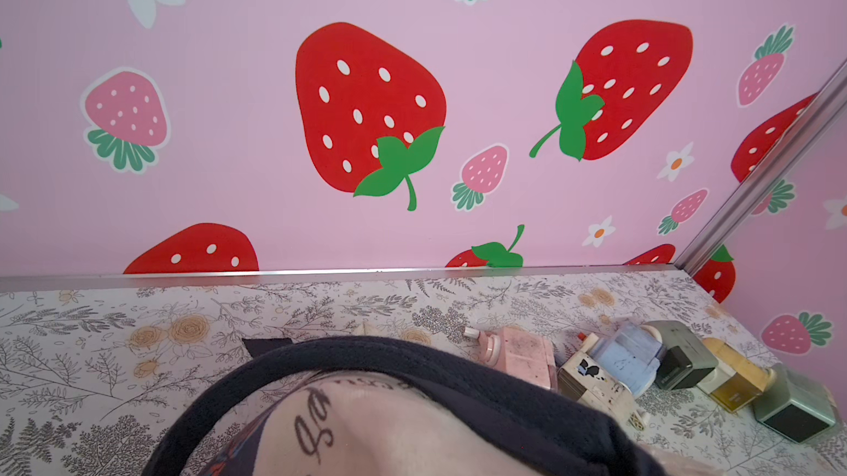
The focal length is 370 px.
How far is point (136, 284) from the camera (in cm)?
43.1
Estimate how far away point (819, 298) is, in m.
0.596
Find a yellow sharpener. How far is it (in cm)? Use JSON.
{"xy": [738, 379], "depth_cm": 45.9}
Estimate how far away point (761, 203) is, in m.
0.654
